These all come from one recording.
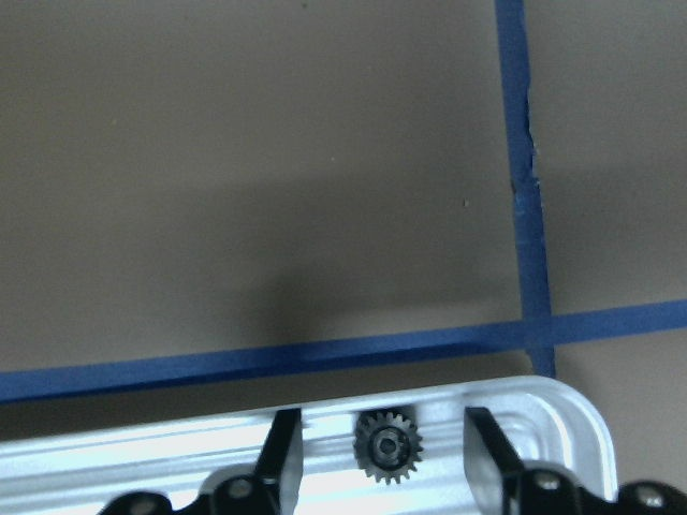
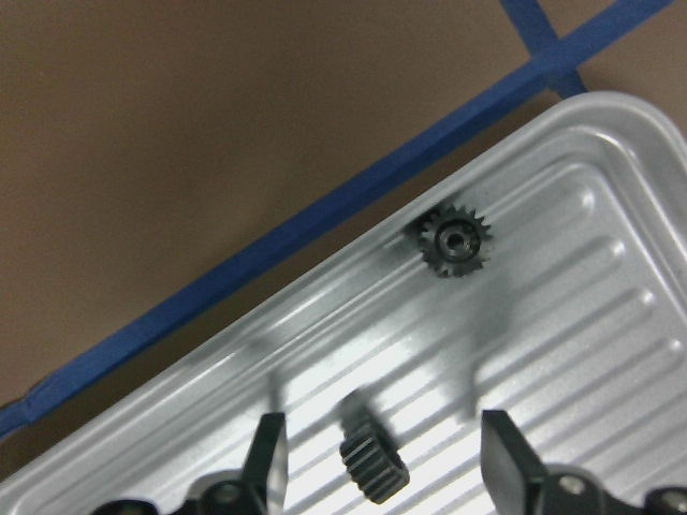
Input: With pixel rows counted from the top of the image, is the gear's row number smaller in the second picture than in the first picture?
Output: Yes.
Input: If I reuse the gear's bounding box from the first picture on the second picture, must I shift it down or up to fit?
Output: Up.
